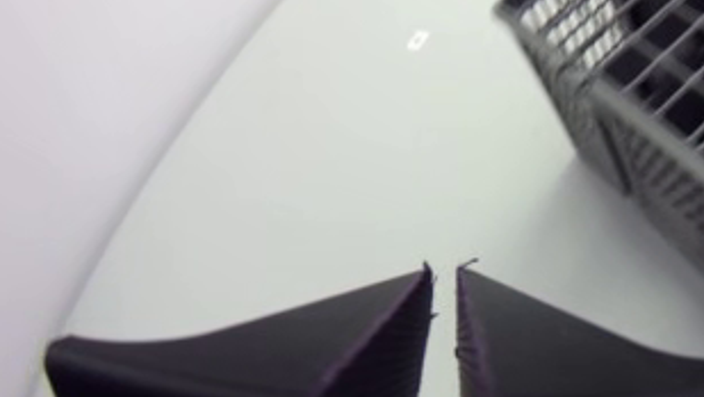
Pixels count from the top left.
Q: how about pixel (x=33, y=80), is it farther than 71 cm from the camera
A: No.
